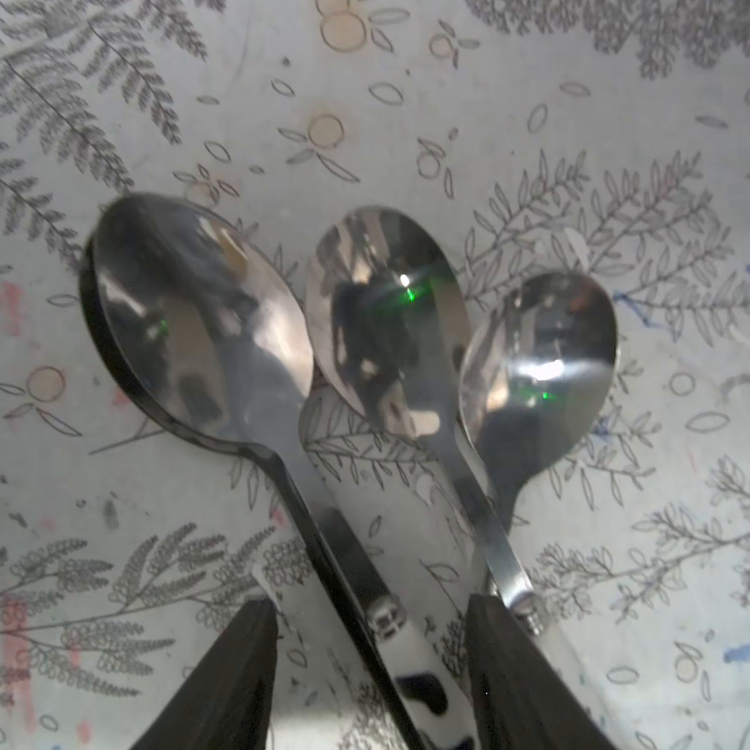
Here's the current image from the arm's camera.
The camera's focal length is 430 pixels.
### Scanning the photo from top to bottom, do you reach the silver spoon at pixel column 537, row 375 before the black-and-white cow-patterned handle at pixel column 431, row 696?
yes

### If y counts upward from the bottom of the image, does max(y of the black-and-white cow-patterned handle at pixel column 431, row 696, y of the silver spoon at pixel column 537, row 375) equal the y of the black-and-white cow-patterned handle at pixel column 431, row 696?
no

